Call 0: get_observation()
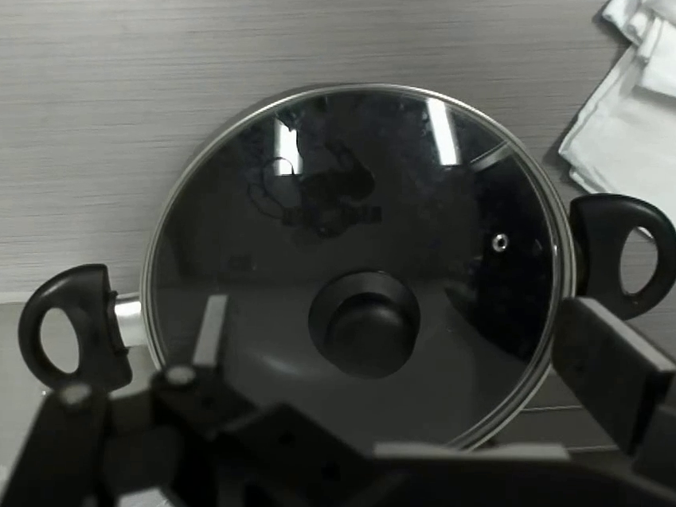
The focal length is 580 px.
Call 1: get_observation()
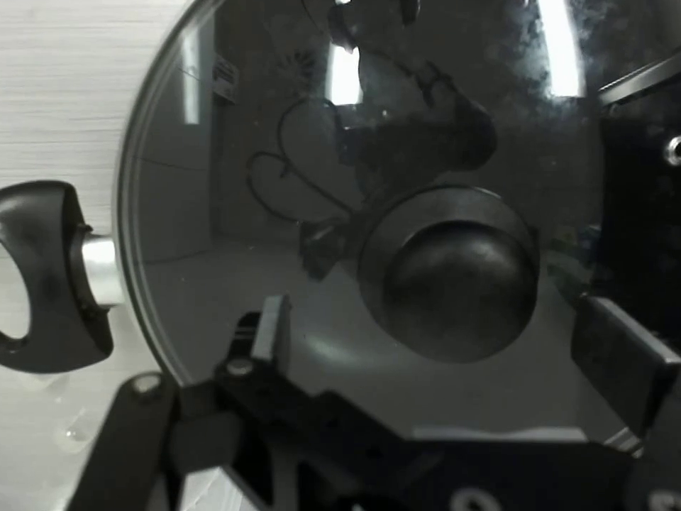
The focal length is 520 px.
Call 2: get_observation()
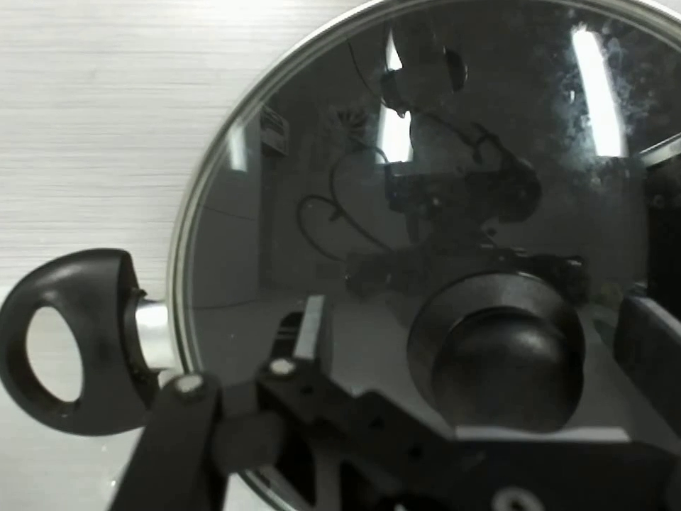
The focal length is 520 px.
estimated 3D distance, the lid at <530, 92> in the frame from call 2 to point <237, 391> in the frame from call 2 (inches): 5.2
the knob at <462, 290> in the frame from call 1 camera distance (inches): 5.9
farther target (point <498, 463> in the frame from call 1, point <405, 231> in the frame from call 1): point <405, 231> in the frame from call 1
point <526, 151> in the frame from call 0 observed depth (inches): 12.2
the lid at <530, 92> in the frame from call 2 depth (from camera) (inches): 6.7
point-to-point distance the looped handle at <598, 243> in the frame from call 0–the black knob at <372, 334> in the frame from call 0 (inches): 5.7
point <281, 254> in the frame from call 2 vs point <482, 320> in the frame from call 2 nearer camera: point <482, 320> in the frame from call 2
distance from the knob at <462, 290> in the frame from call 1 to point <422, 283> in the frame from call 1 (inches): 0.4
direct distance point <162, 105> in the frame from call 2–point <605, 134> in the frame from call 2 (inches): 9.2
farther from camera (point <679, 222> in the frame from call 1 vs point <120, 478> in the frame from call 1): point <679, 222> in the frame from call 1
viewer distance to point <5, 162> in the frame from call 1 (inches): 11.8
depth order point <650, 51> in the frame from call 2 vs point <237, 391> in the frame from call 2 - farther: point <650, 51> in the frame from call 2
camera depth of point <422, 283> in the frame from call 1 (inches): 6.0
